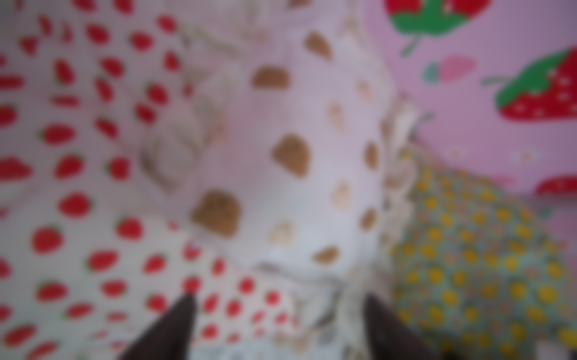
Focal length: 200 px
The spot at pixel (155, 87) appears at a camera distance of 19.5 cm.
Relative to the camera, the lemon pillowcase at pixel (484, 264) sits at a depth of 29.0 cm.
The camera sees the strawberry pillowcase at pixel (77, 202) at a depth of 15.1 cm.
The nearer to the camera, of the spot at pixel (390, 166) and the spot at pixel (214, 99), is the spot at pixel (214, 99).
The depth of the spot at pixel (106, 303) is 17.8 cm.
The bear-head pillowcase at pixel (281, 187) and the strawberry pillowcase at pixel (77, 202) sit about 15.6 cm from each other.
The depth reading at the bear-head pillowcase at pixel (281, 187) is 18.4 cm.
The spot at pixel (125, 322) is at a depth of 19.8 cm.
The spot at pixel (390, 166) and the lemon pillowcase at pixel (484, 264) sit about 18.3 cm from each other.
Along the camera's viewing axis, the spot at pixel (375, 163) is 28.2 cm out.
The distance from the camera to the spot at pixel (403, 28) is 40.8 cm.
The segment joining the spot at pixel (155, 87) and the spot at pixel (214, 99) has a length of 6.1 cm.
